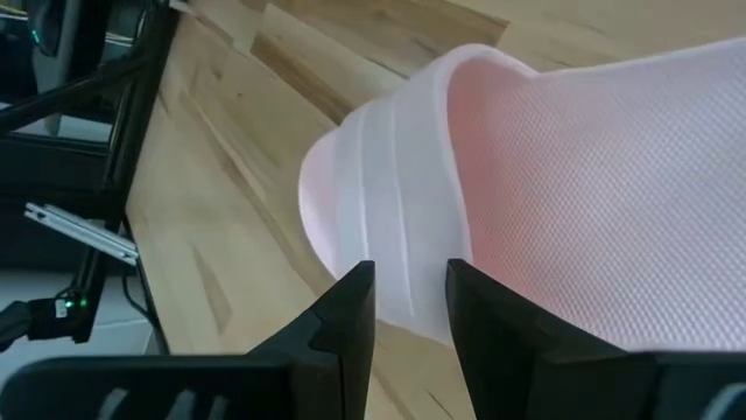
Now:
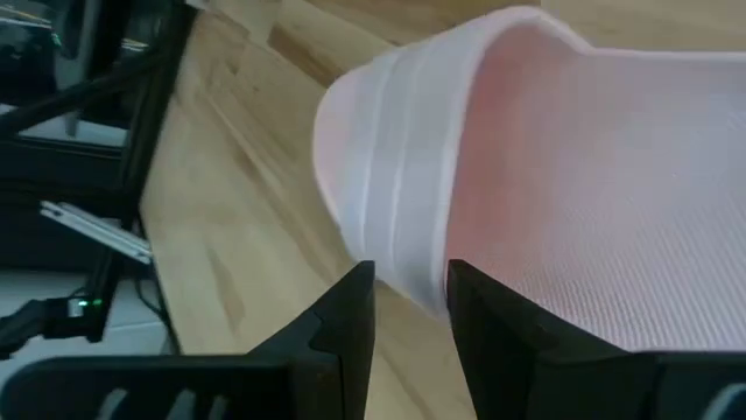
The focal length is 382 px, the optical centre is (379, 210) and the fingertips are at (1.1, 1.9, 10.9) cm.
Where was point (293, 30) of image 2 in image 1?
[275, 41]
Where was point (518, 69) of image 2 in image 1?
[482, 96]
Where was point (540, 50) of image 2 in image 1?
[496, 78]
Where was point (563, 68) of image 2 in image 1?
[518, 92]
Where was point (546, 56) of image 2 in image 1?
[501, 83]
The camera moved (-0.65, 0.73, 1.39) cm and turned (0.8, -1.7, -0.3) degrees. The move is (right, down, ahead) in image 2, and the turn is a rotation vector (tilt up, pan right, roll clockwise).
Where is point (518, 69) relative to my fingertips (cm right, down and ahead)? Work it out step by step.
In image 1: (482, 96)
Lens distortion: small
Without the rotation = (482, 96) rotated by (-0.8, 1.7, 0.3) degrees = (494, 101)
Disparity in y = 101 − 69 = 32 px
Pixels from centre = 101 − 210 = -109 px
Depth = (focal length × move down − pixels from centre × move ahead) / disparity = (382 × 0.73 − (-109) × 1.39) / 32 = (278.86 − (-151.51)) / 32 = 430.37 / 32 = 13.4 cm
Right of the camera = (x − centre x) × depth / focal length = (518 − 379) × 13.4 / 382 = 4.9 cm
Down from the camera = (y − centre y) × depth / focal length = (69 − 210) × 13.4 / 382 = -4.9 cm
From the fingertips = (right, down, depth) − fingertips = (4.9, -4.9, 13.4) − (1.1, 1.9, 10.9) = (3.8, -6.8, 2.5) cm
Between the fingers? no
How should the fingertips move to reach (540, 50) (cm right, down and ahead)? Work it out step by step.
In image 1: (496, 78)
Lens distortion: small
Without the rotation = (496, 78) rotated by (-0.8, 1.7, 0.3) degrees = (509, 83)
Disparity in y = 83 − 50 = 33 px
Pixels from centre = 83 − 210 = -127 px
Depth = (focal length × move down − pixels from centre × move ahead) / disparity = (382 × 0.73 − (-127) × 1.39) / 33 = (278.86 − (-176.53)) / 33 = 455.39 / 33 = 13.8 cm
Right of the camera = (x − centre x) × depth / focal length = (540 − 379) × 13.8 / 382 = 5.8 cm
Down from the camera = (y − centre y) × depth / focal length = (50 − 210) × 13.8 / 382 = -5.8 cm
From the fingertips = (right, down, depth) − fingertips = (5.8, -5.8, 13.8) − (1.1, 1.9, 10.9) = (4.7, -7.7, 2.9) cm
Between the fingers? no
